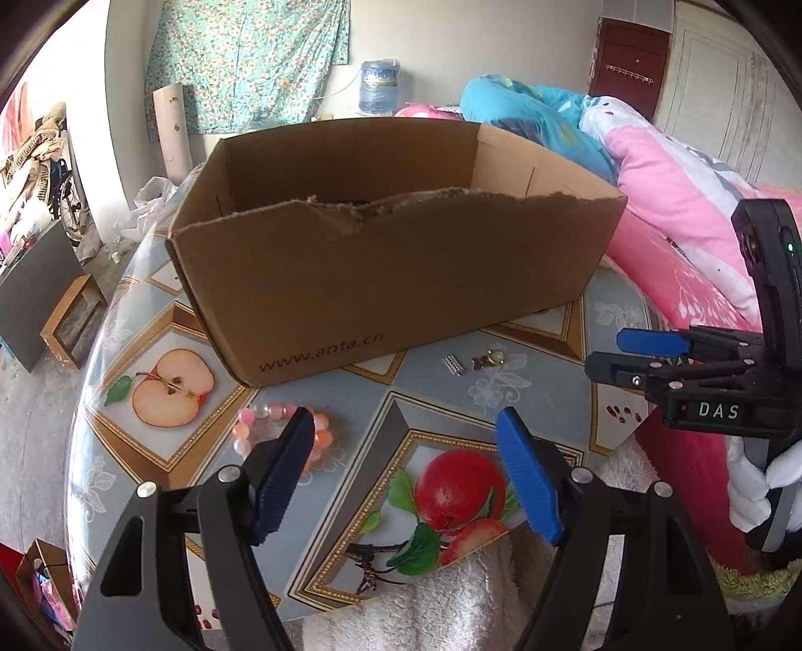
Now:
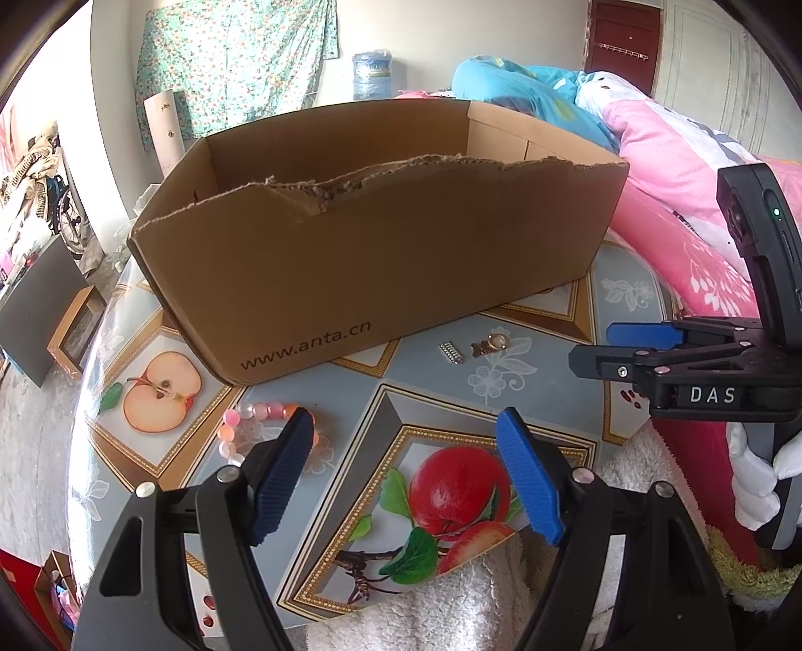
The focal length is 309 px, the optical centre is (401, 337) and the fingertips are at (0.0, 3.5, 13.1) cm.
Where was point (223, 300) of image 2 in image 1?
[255, 305]
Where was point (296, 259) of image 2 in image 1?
[327, 272]
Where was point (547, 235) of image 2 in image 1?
[547, 261]
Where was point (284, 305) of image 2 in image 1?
[310, 313]
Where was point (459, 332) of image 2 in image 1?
[462, 347]
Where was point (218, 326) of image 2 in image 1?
[247, 329]
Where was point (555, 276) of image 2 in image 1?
[551, 298]
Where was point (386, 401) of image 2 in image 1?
[394, 407]
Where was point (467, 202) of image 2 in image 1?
[482, 230]
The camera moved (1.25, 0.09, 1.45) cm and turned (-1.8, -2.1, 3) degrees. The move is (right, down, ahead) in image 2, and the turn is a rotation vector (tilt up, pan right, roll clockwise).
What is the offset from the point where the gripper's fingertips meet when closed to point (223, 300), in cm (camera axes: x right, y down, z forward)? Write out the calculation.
In image 1: (255, 305)
Lens distortion: too large to triangulate
Depth by eye ≈ 11.5 cm
Right of the camera ≈ -7.6 cm
Down from the camera ≈ -1.6 cm
From the fingertips = (right, down, depth) - fingertips = (-7.6, -1.6, 11.5) - (0.0, 3.5, 13.1) = (-7.6, -5.1, -1.6) cm
If I closed now, would that point be between the fingertips? no
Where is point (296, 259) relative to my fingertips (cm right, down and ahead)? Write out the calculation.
In image 1: (327, 272)
Lens distortion: too large to triangulate
Depth by eye ≈ 11.7 cm
Right of the camera ≈ -4.2 cm
Down from the camera ≈ -3.2 cm
From the fingertips = (right, down, depth) - fingertips = (-4.2, -3.2, 11.7) - (0.0, 3.5, 13.1) = (-4.2, -6.7, -1.4) cm
If I closed now, would that point be between the fingertips? no
